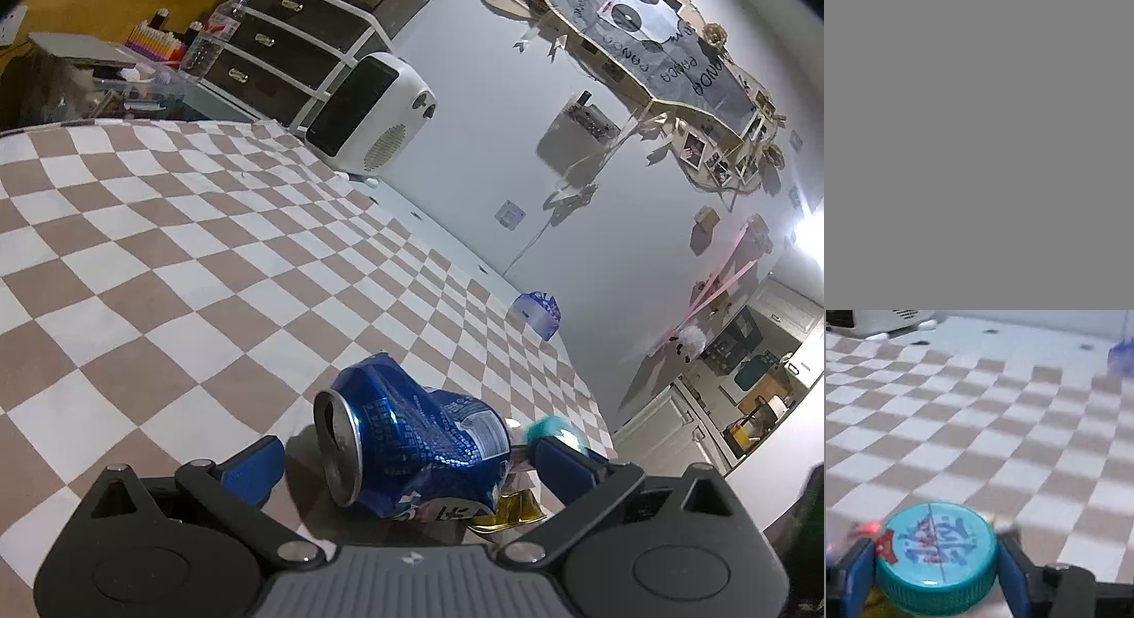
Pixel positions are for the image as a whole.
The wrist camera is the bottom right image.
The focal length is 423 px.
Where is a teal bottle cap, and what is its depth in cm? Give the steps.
Pixel: (937, 561)
Endpoints: (877, 558), (996, 560)
Span in the image = √((996 − 877)² + (560 − 558)²) = 119 px
Actual span ≈ 3.6 cm
Distance = focal length × actual span ÷ span in the image = 423 × 3.6 ÷ 119 = 12.8 cm
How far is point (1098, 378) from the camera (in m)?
0.505
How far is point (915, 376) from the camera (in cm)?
51.8
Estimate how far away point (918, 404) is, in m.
0.448
